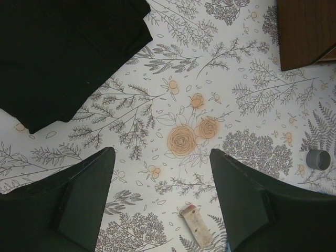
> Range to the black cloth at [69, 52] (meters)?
That's 0.207 m.
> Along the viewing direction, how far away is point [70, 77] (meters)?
Roughly 0.209 m from the viewpoint.
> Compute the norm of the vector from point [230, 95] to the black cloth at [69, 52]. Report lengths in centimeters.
Straight line: 20.6 cm.
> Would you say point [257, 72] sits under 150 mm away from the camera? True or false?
false
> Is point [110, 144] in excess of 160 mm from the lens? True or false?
true
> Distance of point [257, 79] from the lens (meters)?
Roughly 0.297 m from the viewpoint.
